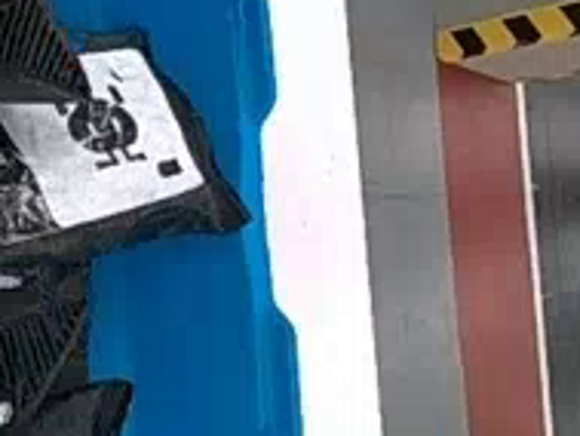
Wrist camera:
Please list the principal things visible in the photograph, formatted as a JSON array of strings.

["black packet with a white label", "black ribbed gripper fingers", "blue bin", "white strip", "grey floor", "red floor band", "yellow and black striped marking"]

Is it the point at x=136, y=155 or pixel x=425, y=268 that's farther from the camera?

pixel x=425, y=268

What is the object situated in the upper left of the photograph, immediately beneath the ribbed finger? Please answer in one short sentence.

It is a black packet bearing a white label with a dark printed design.

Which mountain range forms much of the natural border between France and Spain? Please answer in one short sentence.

The Pyrenees form much of the border between France and Spain.

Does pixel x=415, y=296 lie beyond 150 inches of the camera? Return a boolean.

false

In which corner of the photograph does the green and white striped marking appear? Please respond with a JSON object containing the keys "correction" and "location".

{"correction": "The striped marking is yellow and black, not green and white.", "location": "upper right corner"}

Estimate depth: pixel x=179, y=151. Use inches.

around 9.1 inches

